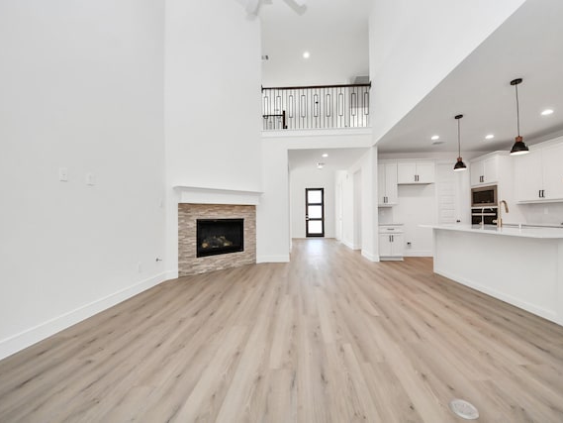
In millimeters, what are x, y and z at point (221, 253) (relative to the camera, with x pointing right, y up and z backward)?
(-1201, -833, -4933)

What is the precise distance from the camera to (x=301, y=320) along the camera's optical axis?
245cm

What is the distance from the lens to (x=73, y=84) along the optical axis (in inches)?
99.1

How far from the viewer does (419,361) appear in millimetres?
1726

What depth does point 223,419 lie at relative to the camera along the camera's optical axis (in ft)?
4.15

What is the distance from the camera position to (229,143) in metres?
4.90

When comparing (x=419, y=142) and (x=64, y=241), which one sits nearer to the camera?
(x=64, y=241)

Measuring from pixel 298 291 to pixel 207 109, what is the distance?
364 cm

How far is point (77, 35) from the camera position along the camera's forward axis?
2579 millimetres

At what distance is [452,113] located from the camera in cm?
367

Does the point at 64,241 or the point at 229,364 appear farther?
the point at 64,241

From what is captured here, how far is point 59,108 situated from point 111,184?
0.90m

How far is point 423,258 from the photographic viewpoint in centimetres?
595

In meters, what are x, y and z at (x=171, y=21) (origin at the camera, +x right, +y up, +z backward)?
(-1.86, 3.24, -4.21)

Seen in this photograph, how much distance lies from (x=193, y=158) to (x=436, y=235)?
4579 mm

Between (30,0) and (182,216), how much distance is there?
293cm

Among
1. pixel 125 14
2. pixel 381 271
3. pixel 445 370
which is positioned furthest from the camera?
pixel 381 271

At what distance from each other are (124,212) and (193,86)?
8.57 ft

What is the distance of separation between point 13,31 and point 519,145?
5253mm

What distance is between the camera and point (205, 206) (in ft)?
15.3

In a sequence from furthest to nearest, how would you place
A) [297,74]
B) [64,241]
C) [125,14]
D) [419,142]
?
[297,74] → [419,142] → [125,14] → [64,241]

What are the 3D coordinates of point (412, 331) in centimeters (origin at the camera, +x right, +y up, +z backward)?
(119, -109, -218)

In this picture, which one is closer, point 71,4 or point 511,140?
point 71,4
